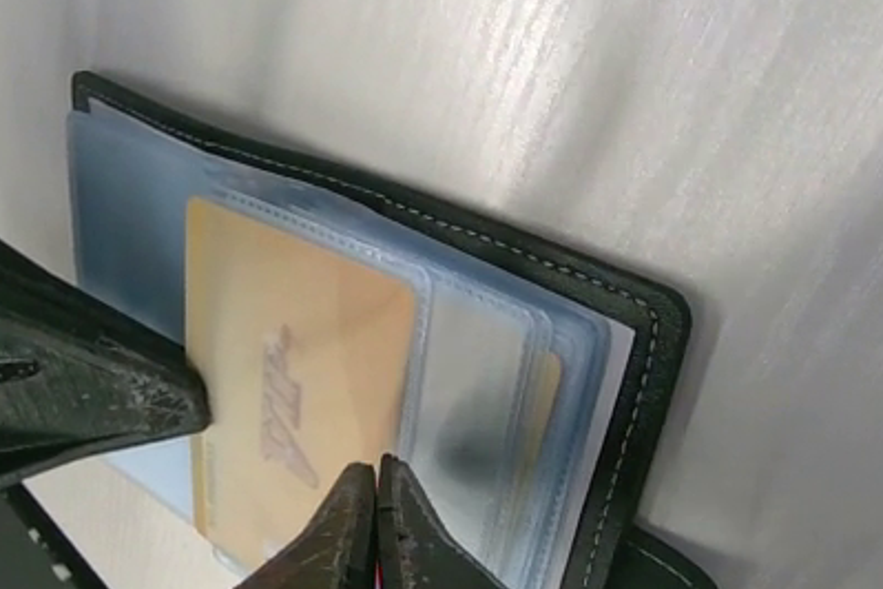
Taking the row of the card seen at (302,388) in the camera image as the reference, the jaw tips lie below it.
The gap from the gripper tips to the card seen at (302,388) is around 2.9cm.
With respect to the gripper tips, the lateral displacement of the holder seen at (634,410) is 3.8cm to the right.
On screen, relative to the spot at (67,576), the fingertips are higher.
